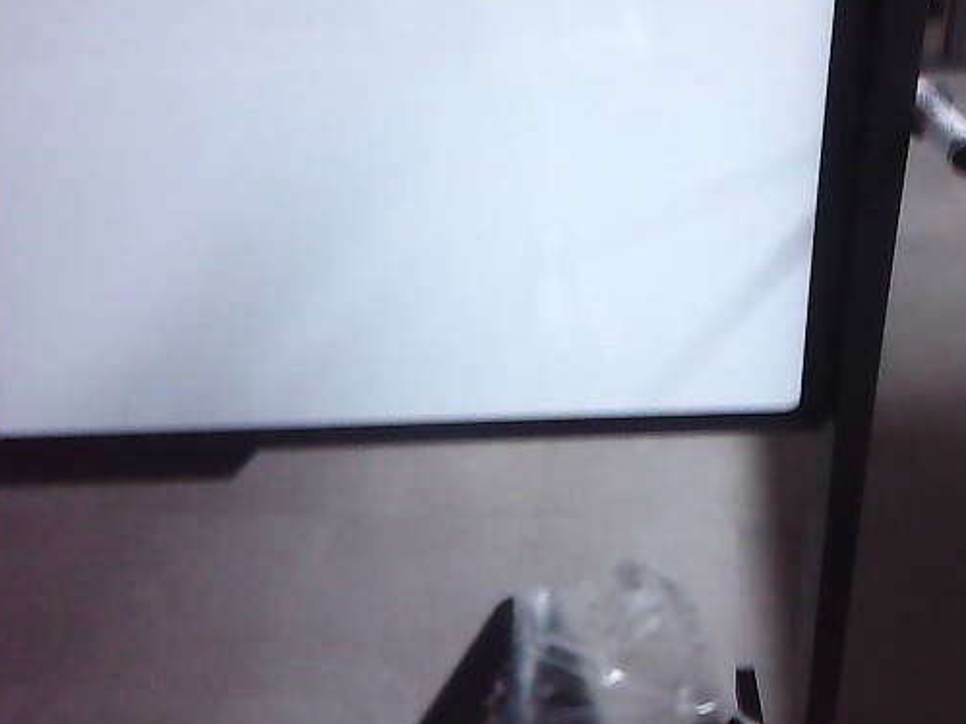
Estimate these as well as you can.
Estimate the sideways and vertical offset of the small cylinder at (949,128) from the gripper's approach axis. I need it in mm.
161 mm right and 79 mm down.
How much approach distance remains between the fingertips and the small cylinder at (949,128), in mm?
329 mm.
